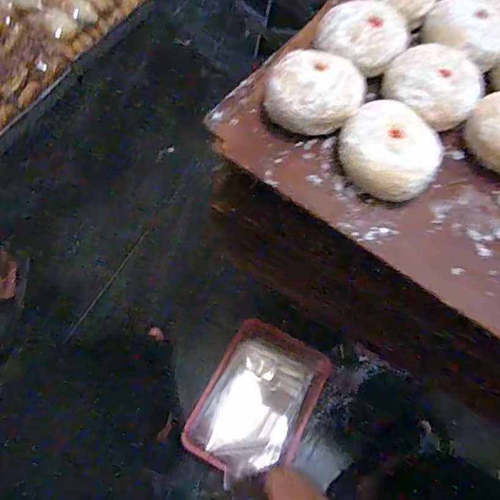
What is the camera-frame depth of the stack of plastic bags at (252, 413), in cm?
80.0
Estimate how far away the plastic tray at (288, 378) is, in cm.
80.9
